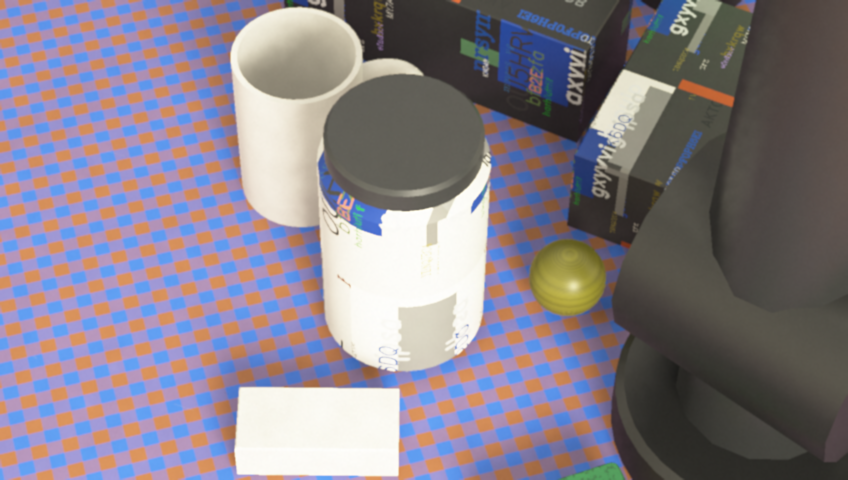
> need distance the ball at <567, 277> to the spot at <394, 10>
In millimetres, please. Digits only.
193
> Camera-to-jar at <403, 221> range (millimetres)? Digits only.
958
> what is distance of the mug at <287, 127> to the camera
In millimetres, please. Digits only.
1051
